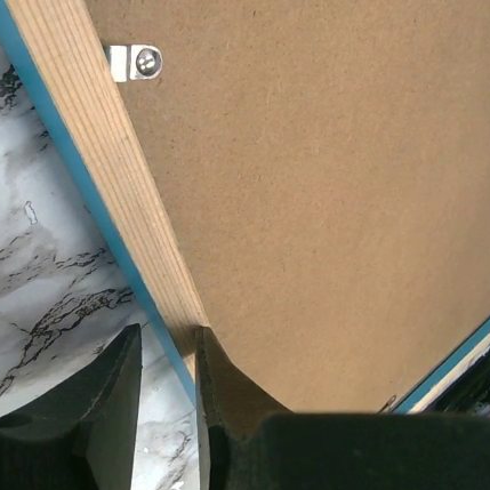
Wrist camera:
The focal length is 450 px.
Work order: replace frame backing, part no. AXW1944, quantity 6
Prompt: The metal turn clip at (135,62) — how far ahead of the fingertips along the approach axis? (in meters)
Response: ~0.029 meters

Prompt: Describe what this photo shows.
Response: A flat brown board is held in a wooden frame with blue outer edges, and a small metal clip sits on the board beside the frame. The frame lies over a white surface with dark marble veining. Dark gripper fingers reach in from the bottom of the view, close to a corner of the frame.

Prompt: How far is the wood rail at (103,149) from where the fingertips are? (in meters)
Response: ~0.067 meters

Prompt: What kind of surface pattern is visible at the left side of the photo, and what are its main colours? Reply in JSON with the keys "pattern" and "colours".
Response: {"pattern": "marble", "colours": ["white", "grey", "black"]}

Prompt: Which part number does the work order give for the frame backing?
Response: AXW1944

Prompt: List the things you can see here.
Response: A brown board, a wooden frame with blue edges, a small metal clip, a marble-patterned surface and dark gripper fingers.

